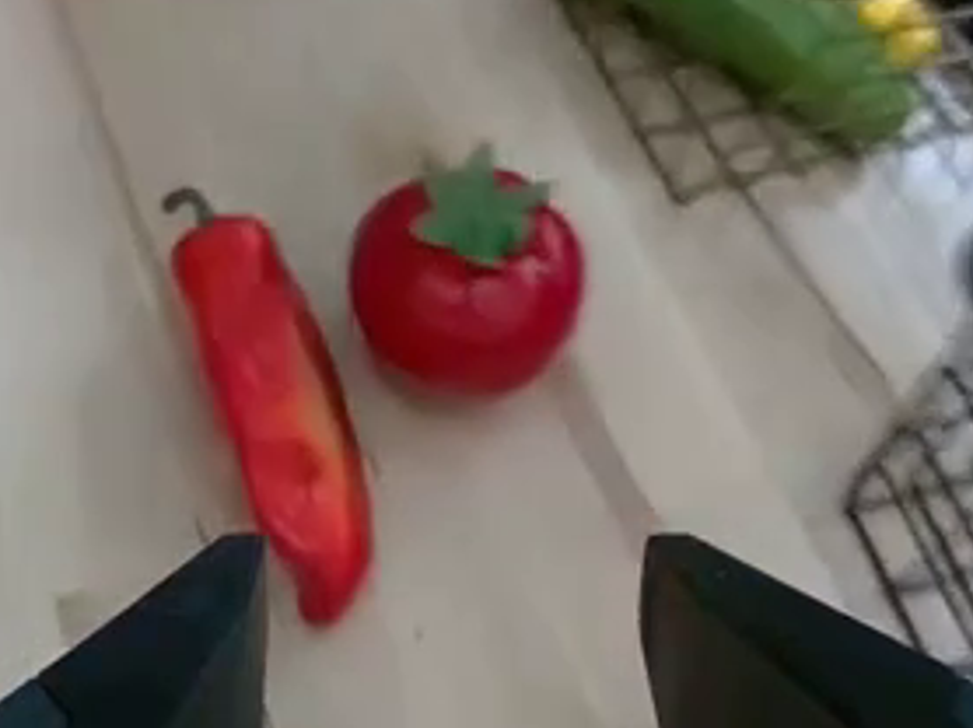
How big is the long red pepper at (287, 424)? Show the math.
Actual size ≈ 12.1 cm
Edge pixels: (213, 211), (349, 601)
Apparent size = √((349 − 213)² + (601 − 211)²) = 413 px
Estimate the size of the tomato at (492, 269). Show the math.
Actual size ≈ 6.6 cm
Edge pixels: (364, 334), (573, 229)
Apparent size = √((573 − 364)² + (334 − 229)²) = 234 px
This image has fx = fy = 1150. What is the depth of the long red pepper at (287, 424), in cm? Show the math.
Distance from the camera = focal length × actual size / apparent size = 1150 × 12.1 / 413 = 33.7 cm
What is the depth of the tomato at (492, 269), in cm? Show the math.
Distance from the camera = focal length × actual size / apparent size = 1150 × 6.6 / 234 = 32.4 cm
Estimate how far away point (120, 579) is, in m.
0.318
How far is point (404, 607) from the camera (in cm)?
32.4
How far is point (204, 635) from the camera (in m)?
0.083
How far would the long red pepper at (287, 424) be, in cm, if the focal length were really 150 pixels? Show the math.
Distance from the camera = focal length × actual size / apparent size = 150 × 12.1 / 413 = 4.4 cm
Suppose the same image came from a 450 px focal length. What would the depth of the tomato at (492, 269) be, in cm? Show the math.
Distance from the camera = focal length × actual size / apparent size = 450 × 6.6 / 234 = 12.7 cm
